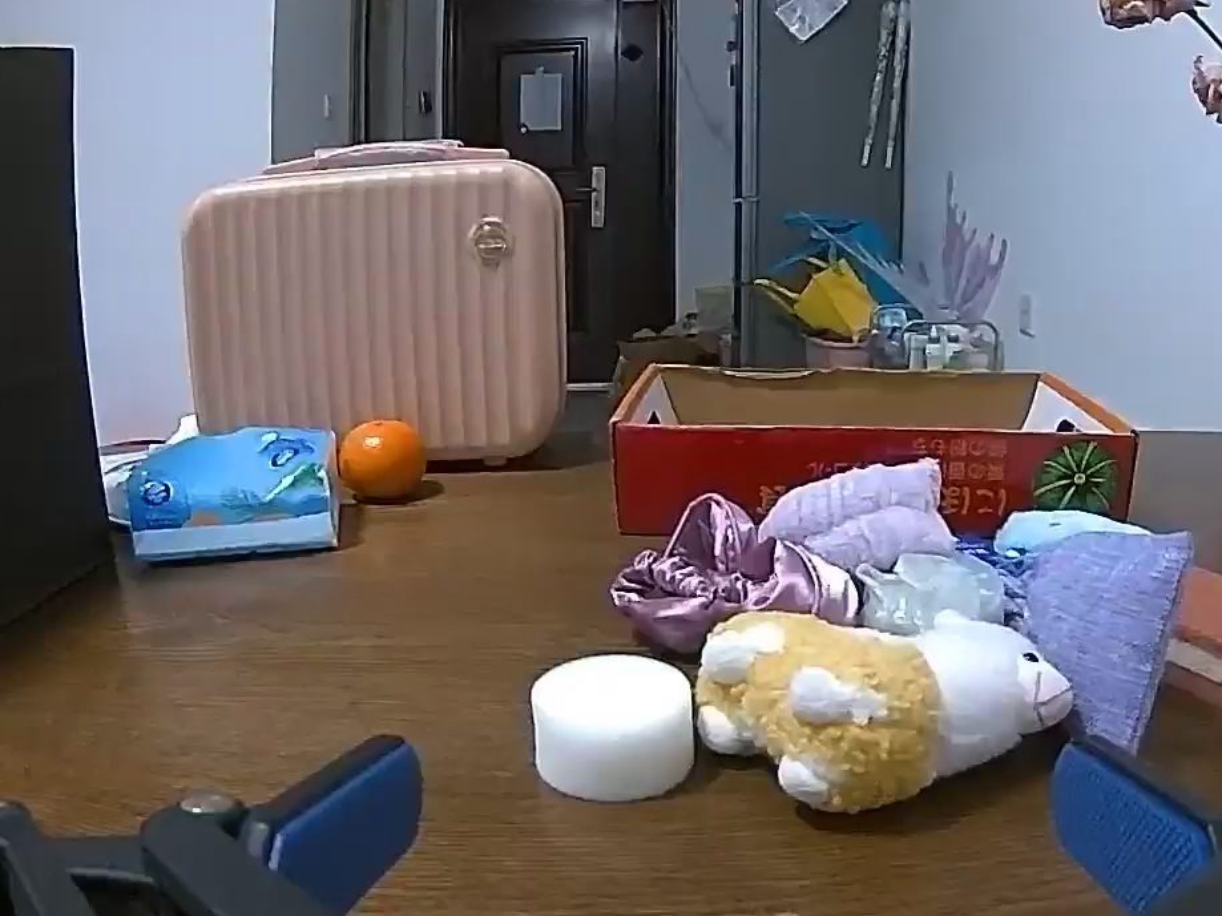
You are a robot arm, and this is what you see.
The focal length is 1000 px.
Moving the plush alpaca over to the blue tissue pack requires a horizontal shift in the frame to the left.
Pushing the orange near 379,460 to the lilac towel roll moves it, in depth from the camera, closer
To sit at the horizontal centre of the frame, the lilac towel roll should move left.
The horizontal direction the plush alpaca must move in the image to reach the pink ribbed suitcase near 372,301 is left.
The horizontal direction the plush alpaca must move in the image to reach the orange near 379,460 is left.
the depth move for the satin scrunchie to reach the orange near 379,460, relative to the camera, is farther
Measured against the white foam cylinder, the pink ribbed suitcase near 372,301 falls to the left in the image.
